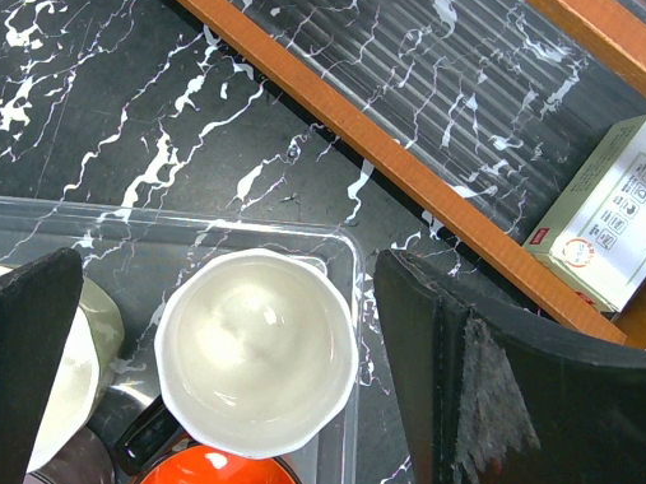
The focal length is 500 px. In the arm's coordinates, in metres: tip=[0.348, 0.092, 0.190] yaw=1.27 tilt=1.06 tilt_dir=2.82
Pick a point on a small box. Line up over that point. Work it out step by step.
Small box: at (610, 215)
Where the gripper would land: (225, 268)
Offset right in the image ≈ 0.229 m
Offset up in the image ≈ 0.033 m
Image right, in the arm's axes = (cos(yaw), sin(yaw)) = (cos(1.27), sin(1.27)) = (0.296, 0.955)
Image up, in the arm's axes = (-sin(yaw), cos(yaw)) = (-0.955, 0.296)
Move = offset right * image right + offset up * image up = 0.229 * (0.296, 0.955) + 0.033 * (-0.955, 0.296) = (0.036, 0.228) m
Goal = tip + move = (0.348, 0.092) + (0.036, 0.228) = (0.384, 0.320) m
Distance to move = sqrt(0.036^2 + 0.228^2) = 0.231 m
Lined up before the move (within 0.02 m)? 0.231 >= 0.02, so no
